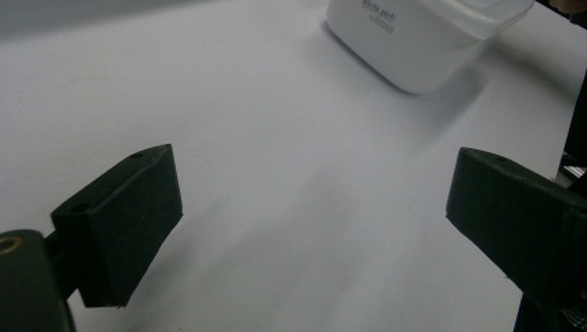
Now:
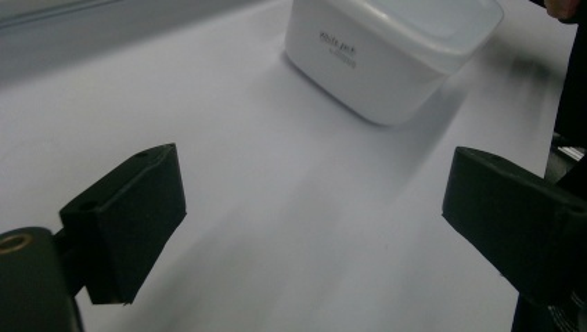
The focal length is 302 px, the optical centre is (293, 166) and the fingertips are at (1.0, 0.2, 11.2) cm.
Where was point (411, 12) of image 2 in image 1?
out of view
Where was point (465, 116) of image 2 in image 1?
[487, 99]
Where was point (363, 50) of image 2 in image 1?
[402, 16]
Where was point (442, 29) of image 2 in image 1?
[478, 3]
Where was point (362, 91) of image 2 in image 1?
[395, 59]
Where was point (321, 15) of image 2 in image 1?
out of view
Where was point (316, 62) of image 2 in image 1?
[355, 30]
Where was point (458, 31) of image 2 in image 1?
[493, 5]
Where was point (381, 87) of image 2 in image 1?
[415, 54]
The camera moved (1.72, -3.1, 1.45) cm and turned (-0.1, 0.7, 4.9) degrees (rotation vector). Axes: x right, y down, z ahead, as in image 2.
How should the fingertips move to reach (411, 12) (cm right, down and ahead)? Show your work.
Same point in image 1: out of view, so can't triangulate
Depth ≈ 15.4 cm
Right of the camera ≈ 6.1 cm
Down from the camera ≈ -8.0 cm
Offset = (right, down, depth) - fingertips = (6.1, -8.0, 15.4) - (1.0, 0.2, 11.2) = (5.1, -8.2, 4.2) cm
If I closed now, would that point be between the fingertips? no
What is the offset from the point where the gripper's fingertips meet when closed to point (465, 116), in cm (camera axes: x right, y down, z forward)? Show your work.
Same point in image 1: (487, 99)
Lens distortion: small
With the camera's turn undone = (487, 99) rotated by (0.1, -0.7, -4.9) degrees = (476, 83)
Parallax in y = 83 - 116 = -33 px
Pixels from centre = 83 - 166 = -83 px
Depth = (focal length * move down - pixels from centre * move ahead) / parallax = (302 * (-3.1) - (-83) * 1.45) / (-33) = (-936.2 - (-120.35)) / (-33) = -815.85 / (-33) = 24.7 cm
Right of the camera = (x - centre x) * depth / focal length = (465 - 293) * 24.7 / 302 = 14.1 cm
Down from the camera = (y - centre y) * depth / focal length = (116 - 166) * 24.7 / 302 = -4.1 cm
Offset = (right, down, depth) - fingertips = (14.1, -4.1, 24.7) - (1.0, 0.2, 11.2) = (13.1, -4.3, 13.5) cm
If I closed now, would that point be between the fingertips? no
